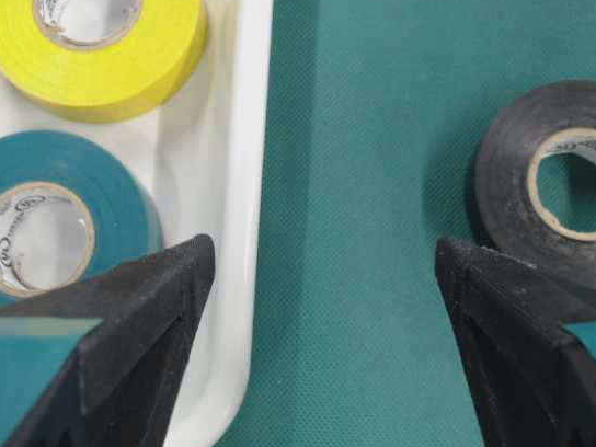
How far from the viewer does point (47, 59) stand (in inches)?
8.99

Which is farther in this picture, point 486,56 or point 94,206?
point 486,56

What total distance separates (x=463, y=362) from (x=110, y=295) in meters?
0.073

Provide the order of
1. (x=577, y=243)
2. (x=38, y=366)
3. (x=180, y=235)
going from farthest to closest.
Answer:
(x=180, y=235) → (x=577, y=243) → (x=38, y=366)

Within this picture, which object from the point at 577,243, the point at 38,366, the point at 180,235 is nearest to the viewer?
the point at 38,366

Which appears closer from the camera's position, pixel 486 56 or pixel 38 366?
pixel 38 366

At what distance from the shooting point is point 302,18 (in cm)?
25.1

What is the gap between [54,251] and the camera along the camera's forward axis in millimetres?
233

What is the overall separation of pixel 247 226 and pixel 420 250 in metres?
0.068

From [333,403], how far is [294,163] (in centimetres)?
8.1

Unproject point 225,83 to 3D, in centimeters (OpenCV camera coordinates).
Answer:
(-2.5, -4.8, 24.2)

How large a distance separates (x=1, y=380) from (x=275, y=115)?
0.545 feet

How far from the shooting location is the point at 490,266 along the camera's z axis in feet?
0.434

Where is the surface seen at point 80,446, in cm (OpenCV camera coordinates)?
(-3.2, 3.3, 10.3)

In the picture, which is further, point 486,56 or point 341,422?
point 486,56

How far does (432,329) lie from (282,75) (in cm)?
10.2

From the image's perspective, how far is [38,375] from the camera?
9.2 centimetres

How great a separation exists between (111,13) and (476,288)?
0.587 ft

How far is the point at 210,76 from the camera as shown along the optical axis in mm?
246

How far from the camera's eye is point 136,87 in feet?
0.748

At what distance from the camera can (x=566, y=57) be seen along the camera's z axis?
248 millimetres

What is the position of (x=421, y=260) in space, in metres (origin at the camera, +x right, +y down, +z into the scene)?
(0.042, 0.012, 0.235)

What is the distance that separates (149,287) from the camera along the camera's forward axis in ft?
0.408
